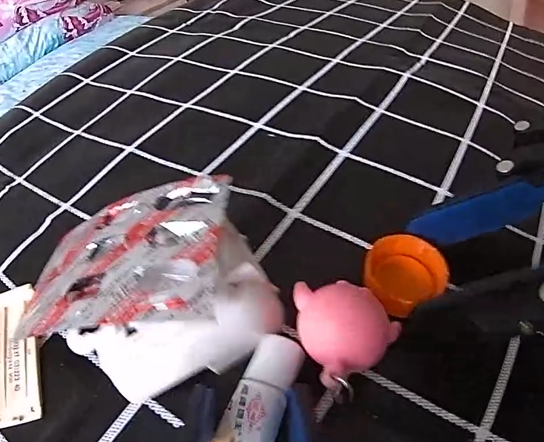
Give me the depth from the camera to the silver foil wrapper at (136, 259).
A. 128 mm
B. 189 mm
A.

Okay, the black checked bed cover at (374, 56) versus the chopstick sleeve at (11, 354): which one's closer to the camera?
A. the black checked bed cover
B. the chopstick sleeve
B.

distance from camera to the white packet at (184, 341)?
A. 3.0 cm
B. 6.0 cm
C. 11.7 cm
C.

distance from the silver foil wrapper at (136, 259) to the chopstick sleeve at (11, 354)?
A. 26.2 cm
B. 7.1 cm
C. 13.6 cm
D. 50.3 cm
B.

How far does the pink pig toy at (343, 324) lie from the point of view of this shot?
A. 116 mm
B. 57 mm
A.

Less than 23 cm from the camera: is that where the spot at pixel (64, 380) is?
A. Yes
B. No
A.

